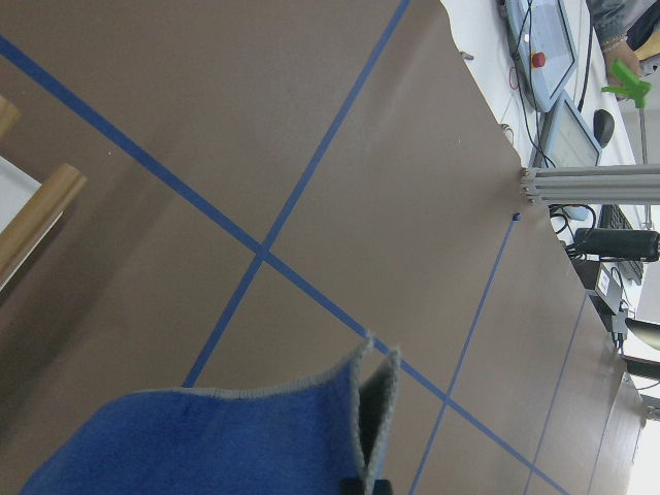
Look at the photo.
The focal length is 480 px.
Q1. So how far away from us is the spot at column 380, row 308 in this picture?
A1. About 580 mm

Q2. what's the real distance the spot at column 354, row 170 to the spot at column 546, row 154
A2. About 710 mm

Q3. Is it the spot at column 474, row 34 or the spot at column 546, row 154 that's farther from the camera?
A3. The spot at column 546, row 154

